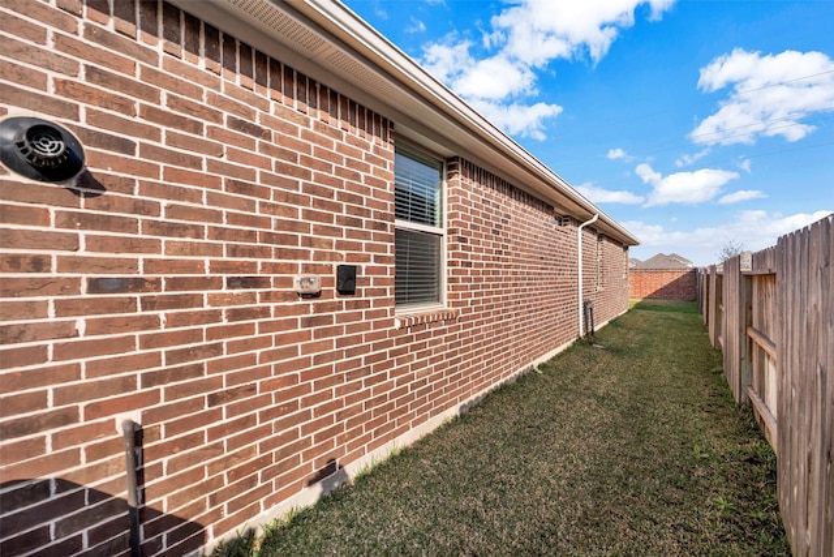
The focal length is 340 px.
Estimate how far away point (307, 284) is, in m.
2.301
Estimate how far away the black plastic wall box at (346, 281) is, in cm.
255.7
